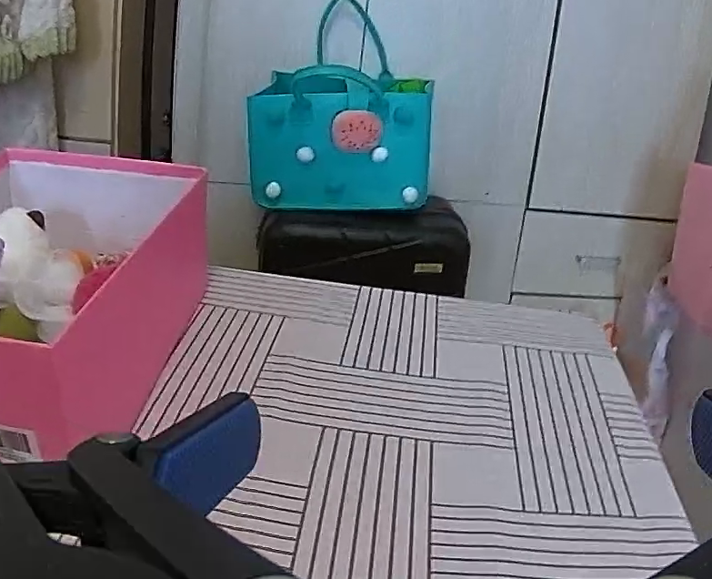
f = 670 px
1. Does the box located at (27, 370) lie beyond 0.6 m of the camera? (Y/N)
N.
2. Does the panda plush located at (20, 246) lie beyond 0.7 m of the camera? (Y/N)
N.
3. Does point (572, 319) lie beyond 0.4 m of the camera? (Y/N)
Y.
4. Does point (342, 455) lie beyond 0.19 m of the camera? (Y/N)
Y.
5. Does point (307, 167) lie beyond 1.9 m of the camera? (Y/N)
N.
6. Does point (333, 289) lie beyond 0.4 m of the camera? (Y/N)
Y.
